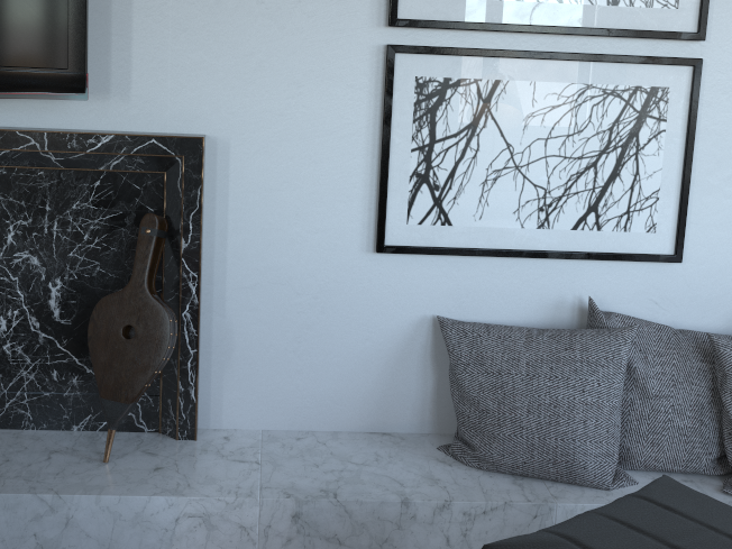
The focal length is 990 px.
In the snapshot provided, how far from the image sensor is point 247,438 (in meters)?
2.56

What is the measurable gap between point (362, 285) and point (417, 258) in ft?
0.51

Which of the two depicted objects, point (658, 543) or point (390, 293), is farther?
point (390, 293)

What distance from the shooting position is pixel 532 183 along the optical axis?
2.52 m

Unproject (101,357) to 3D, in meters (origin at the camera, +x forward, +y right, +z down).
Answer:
(2.38, -0.63, 0.20)

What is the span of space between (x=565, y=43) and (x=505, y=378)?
84 cm

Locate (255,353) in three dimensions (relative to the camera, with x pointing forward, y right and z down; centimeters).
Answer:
(257, -28, 20)

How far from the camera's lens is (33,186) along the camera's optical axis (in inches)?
93.9

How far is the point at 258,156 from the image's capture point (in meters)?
2.45

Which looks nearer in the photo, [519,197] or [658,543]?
[658,543]

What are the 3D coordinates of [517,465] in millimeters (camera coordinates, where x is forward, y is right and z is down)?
(2421, 356, 449)

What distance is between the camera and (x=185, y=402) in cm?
251

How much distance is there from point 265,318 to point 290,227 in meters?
0.24

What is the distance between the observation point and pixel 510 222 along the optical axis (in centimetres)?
253

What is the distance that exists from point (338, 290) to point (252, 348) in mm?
269

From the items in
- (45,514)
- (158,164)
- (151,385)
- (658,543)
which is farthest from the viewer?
(151,385)

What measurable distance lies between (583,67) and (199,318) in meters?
1.13

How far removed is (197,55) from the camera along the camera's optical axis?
2377 millimetres

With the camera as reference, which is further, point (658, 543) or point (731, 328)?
point (731, 328)

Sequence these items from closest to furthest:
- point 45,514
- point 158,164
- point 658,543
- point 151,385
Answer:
point 658,543, point 45,514, point 158,164, point 151,385

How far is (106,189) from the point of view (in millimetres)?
2401

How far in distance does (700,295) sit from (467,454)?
75cm

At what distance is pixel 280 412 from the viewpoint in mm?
2616
